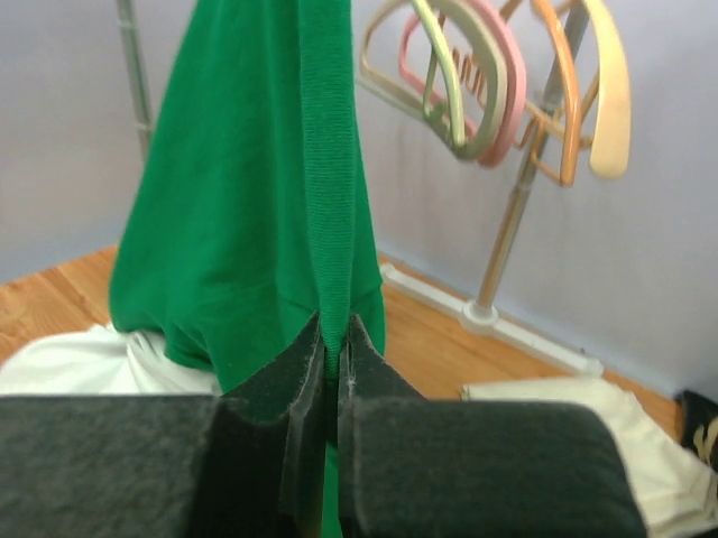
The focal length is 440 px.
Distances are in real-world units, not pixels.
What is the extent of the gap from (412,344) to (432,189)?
27.8cm

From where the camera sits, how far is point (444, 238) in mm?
782

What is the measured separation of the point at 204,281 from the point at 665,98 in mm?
582

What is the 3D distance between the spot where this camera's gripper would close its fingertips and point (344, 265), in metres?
0.041

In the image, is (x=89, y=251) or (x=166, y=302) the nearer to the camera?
(x=166, y=302)

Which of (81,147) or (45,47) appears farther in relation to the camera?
(81,147)

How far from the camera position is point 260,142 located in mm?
186

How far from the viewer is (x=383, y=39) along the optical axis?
28.15 inches

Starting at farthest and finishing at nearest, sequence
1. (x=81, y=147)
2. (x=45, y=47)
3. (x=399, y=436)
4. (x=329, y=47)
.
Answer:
1. (x=81, y=147)
2. (x=45, y=47)
3. (x=329, y=47)
4. (x=399, y=436)

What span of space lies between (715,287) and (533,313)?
0.248 meters

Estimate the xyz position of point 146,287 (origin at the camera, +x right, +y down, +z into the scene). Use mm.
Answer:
(-132, 13, 274)

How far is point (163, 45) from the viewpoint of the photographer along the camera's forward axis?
2.468ft

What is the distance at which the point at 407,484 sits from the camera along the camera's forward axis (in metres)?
0.030

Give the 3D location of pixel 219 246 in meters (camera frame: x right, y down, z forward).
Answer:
(-0.066, -0.010, 0.210)

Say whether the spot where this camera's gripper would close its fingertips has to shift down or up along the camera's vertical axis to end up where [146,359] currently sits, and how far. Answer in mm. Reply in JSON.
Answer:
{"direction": "down", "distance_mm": 44}

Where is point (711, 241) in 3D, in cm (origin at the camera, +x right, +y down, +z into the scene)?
(45.1, -3.1, 54.6)

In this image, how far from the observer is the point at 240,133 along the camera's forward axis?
0.185 m

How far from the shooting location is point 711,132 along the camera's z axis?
508 millimetres

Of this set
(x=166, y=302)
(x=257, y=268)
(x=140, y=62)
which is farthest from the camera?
(x=140, y=62)

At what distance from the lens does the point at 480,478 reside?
30 mm

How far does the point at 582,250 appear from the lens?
64.9cm

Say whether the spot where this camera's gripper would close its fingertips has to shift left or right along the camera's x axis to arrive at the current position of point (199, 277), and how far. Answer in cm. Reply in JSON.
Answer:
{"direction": "left", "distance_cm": 7.4}

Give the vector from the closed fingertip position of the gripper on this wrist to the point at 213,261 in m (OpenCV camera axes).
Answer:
(-0.064, -0.022, 0.066)

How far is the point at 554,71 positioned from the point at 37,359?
1.759ft

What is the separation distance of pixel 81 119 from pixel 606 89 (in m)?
0.743

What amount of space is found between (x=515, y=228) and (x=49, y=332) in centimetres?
64.2

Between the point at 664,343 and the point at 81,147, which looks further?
the point at 81,147
